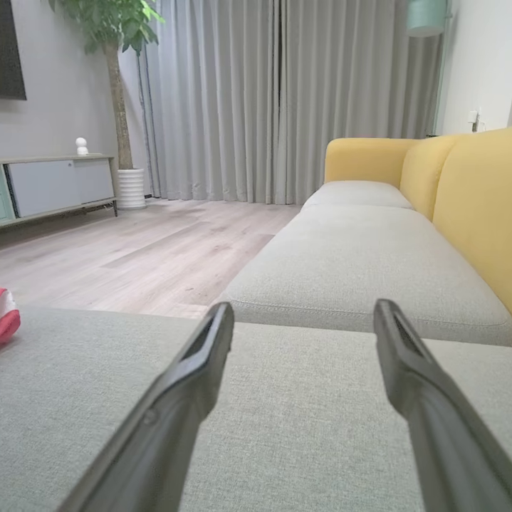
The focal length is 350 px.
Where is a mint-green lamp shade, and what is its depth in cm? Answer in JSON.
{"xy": [426, 28], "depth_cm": 267.1}
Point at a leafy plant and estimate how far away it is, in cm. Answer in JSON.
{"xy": [113, 21], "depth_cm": 271.4}
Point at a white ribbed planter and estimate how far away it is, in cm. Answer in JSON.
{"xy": [132, 201], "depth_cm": 321.5}
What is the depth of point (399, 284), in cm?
67.8
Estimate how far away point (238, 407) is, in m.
0.310
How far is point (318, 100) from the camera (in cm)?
340.6
